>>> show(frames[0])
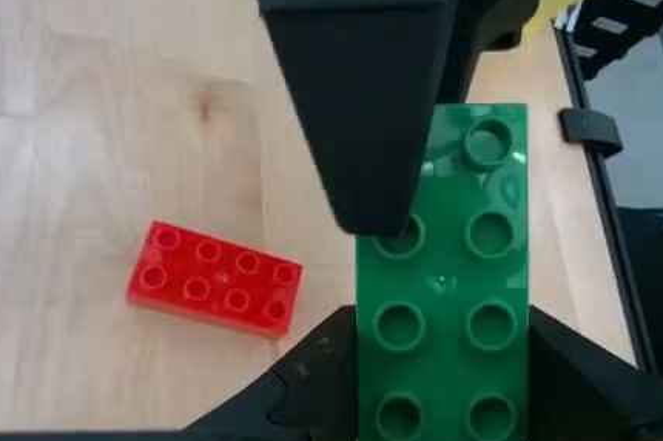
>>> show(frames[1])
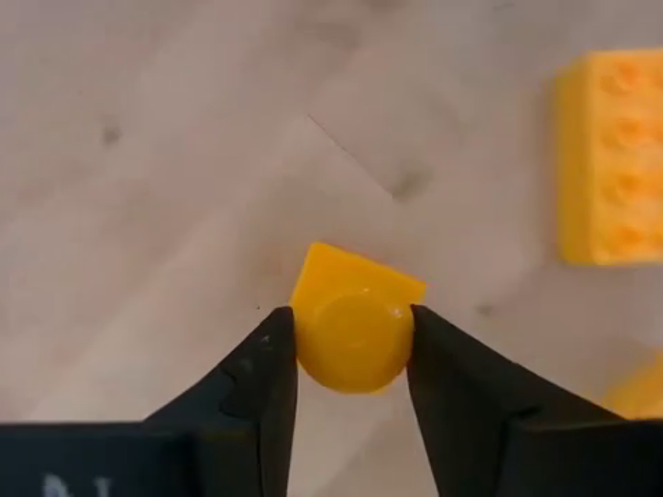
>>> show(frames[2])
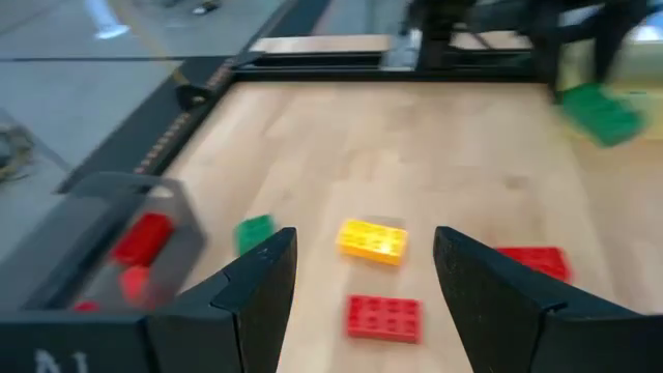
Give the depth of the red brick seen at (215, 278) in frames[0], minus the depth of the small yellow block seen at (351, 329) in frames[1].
4.1 inches.

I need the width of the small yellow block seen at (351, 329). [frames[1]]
Around 1.1 inches.

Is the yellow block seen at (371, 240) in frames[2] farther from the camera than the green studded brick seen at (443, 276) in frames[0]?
Yes.

